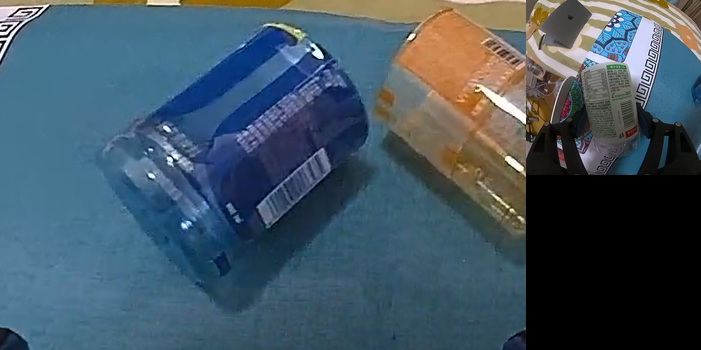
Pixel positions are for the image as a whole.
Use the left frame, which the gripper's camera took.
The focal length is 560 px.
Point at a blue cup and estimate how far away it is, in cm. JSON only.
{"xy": [243, 153], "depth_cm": 18.1}
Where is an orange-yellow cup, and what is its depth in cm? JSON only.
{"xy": [487, 122], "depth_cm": 18.3}
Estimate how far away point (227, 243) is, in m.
0.186
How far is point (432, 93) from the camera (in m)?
0.194
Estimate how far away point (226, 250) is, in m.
0.186
